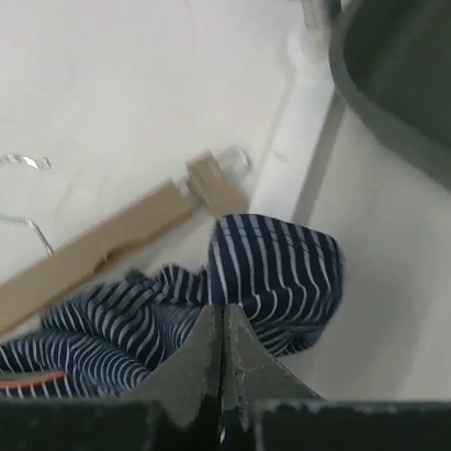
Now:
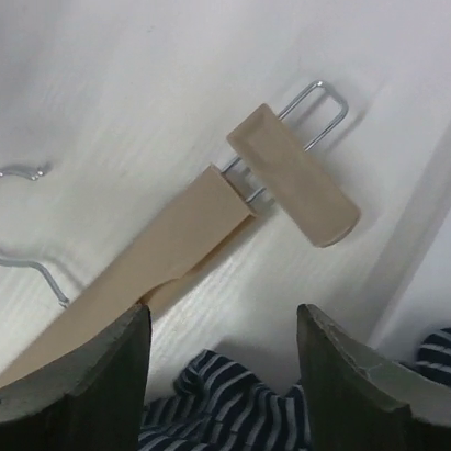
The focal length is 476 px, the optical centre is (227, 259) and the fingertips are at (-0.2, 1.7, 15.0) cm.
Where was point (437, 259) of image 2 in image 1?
[264, 185]
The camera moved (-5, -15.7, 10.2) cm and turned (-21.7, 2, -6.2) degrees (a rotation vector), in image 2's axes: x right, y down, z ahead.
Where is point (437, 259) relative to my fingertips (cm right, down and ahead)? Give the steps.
Match in image 1: (264, 185)
Lens distortion: small
Without the rotation = (264, 185) rotated by (21.7, -2, 6.2) degrees = (271, -16)
Parallax in y = -16 - 259 = -275 px
Pixels from centre = -16 - 259 = -275 px
Depth = (focal length * move down - pixels from centre * move ahead) / parallax = (476 * (-15.7) - (-275) * 10.2) / (-275) = (-7473.2 - (-2805)) / (-275) = -4668.2 / (-275) = 17.0 cm
Right of the camera = (x - centre x) * depth / focal length = (437 - 227) * 17.0 / 476 = 7.5 cm
Down from the camera = (y - centre y) * depth / focal length = (259 - 259) * 17.0 / 476 = 0.0 cm
From the fingertips = (right, down, depth) - fingertips = (7.5, 0.0, 17.0) - (-0.2, 1.7, 15.0) = (7.7, -1.7, 2.0) cm
Between the fingers? no
